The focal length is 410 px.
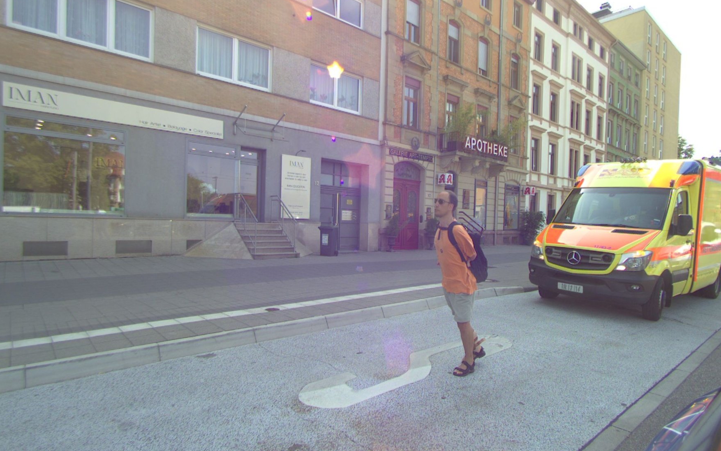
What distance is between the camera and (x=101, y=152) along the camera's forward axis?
51.4ft

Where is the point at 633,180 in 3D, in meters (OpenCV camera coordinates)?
(4.92, -0.78, 7.52)

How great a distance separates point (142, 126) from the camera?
11445 mm

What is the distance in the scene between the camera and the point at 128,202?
1128 centimetres

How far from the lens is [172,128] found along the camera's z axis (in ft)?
39.2

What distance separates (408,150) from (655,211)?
12.2 m

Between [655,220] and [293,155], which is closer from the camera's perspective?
[655,220]

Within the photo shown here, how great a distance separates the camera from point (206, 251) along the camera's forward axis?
39.6ft

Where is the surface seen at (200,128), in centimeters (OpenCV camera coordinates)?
(-497, -289, 1252)

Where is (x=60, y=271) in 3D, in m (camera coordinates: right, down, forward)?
(-6.33, 0.93, 8.42)

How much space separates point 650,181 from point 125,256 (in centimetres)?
1229

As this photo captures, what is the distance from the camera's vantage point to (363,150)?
1709 centimetres

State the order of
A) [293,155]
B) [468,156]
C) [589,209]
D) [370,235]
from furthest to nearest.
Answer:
[468,156], [370,235], [293,155], [589,209]

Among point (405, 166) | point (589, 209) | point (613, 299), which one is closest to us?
point (613, 299)

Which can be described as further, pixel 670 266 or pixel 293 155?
pixel 293 155

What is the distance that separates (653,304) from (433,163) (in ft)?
45.6

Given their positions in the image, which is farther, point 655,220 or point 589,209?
point 589,209

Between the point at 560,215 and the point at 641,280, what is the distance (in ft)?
6.74

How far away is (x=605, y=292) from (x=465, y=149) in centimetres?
1573

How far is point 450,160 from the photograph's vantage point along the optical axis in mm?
19965

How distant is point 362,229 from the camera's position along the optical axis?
17632 millimetres

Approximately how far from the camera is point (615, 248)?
6433 mm

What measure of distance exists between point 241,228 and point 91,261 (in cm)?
412
